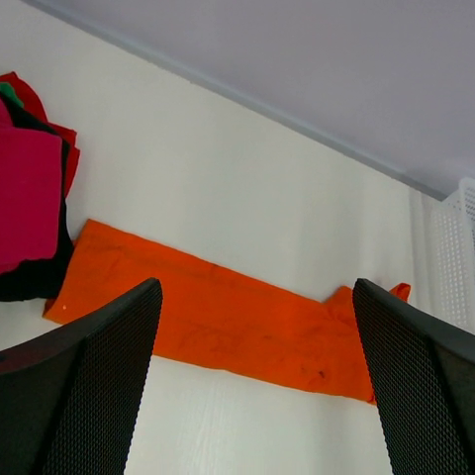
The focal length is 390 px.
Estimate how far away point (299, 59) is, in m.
0.596
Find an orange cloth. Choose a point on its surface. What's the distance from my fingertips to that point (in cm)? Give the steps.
Where the fingertips would meet: pixel (256, 287), depth ≈ 14.9 cm
Orange cloth: pixel (232, 322), depth ≈ 55.9 cm
Ahead = object depth − fingertip depth = 55.9 − 14.9 = 41.0 cm
Right of the fingertips ≈ -4.4 cm
Down from the fingertips ≈ 10.0 cm
Distance = √(ahead² + right² + down²) = √(41.0² + (-4.4)² + 10.0²) = 42.4 cm
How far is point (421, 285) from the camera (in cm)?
78.9
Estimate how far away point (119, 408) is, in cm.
10.3
